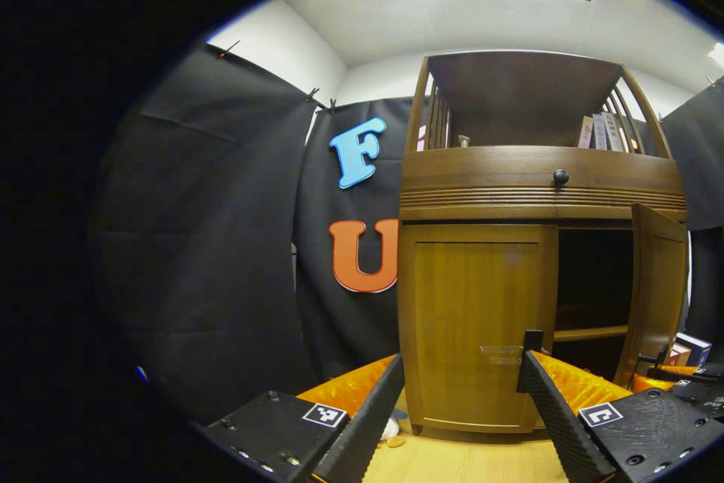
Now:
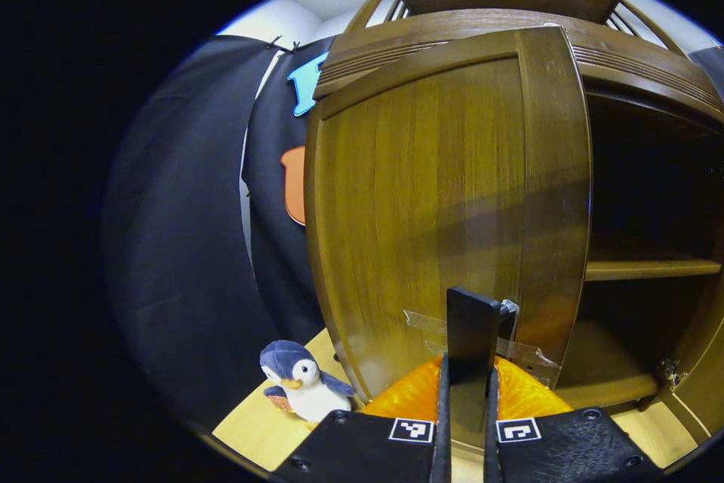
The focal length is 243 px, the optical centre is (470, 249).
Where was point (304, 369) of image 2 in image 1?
hidden
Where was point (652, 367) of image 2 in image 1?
hidden
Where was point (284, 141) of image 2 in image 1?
[330, 211]
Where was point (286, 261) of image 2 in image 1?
[329, 315]
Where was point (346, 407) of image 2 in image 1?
[396, 433]
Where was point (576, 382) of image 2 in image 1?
hidden
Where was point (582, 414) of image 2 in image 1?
on the gripper
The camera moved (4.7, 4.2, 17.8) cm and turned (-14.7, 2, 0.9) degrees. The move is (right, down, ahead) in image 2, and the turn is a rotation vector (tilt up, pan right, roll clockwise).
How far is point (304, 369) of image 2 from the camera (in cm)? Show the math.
Match in image 1: hidden, so can't triangulate
Depth ≈ 25.7 cm
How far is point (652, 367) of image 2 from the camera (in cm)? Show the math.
Match in image 1: hidden, so can't triangulate
Depth ≈ 31.0 cm
